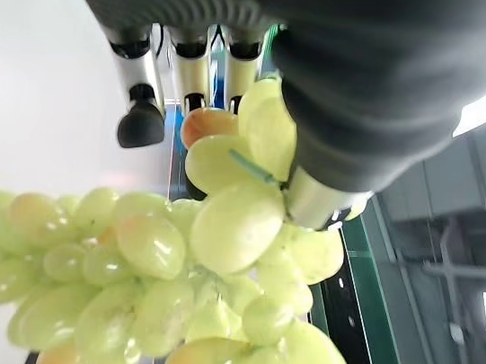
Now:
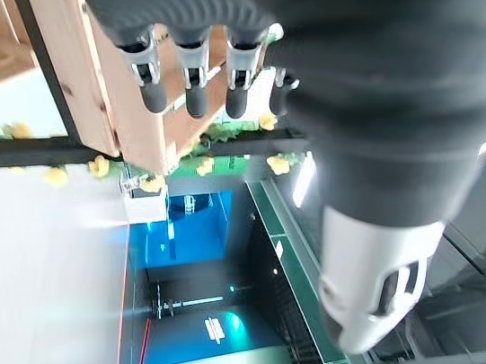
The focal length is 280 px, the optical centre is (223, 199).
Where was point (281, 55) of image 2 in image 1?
on the gripper
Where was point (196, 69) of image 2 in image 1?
moved
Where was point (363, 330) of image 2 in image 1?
moved
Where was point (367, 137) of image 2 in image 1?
on the gripper
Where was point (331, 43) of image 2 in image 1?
on the gripper
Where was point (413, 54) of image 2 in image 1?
on the gripper
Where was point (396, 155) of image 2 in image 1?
on the gripper
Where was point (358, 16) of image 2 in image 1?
on the gripper
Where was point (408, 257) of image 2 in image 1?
on the gripper
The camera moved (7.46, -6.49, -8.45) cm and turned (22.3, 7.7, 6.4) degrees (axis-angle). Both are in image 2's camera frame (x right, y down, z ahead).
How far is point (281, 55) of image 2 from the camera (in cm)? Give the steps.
Same point in image 1: it moves with the camera, so can't triangulate
Depth ≈ 6.6 cm
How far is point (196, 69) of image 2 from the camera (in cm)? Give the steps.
Same point in image 1: it moved, so can't triangulate
Depth ≈ 15.8 cm
